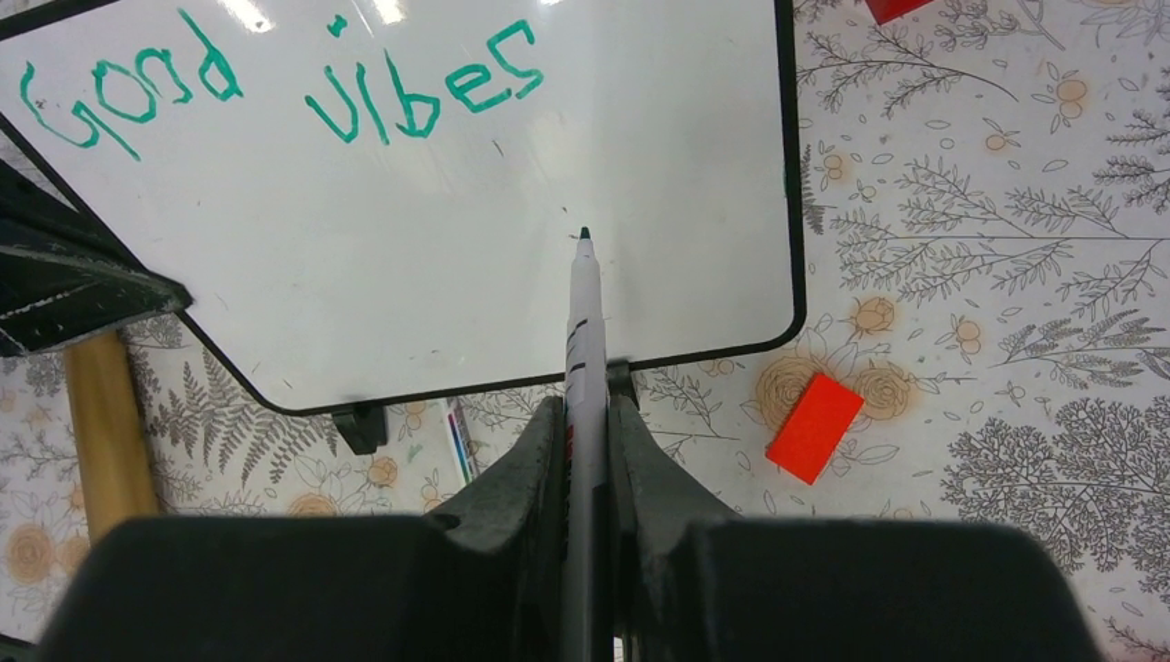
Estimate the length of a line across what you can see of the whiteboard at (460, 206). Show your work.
True size ≈ 30.4 cm
Edges: (82, 206), (798, 206)
Size in pixels = 798 − 82 = 716 px
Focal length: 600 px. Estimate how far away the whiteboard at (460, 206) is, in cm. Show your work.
Distance = focal length × true size / size in pixels = 600 × 30.4 / 716 = 25.5 cm
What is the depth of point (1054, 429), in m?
0.286
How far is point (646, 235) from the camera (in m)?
0.249
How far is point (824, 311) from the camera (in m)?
0.311
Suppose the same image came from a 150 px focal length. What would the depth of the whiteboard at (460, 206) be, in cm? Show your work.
Distance = focal length × true size / size in pixels = 150 × 30.4 / 716 = 6.4 cm
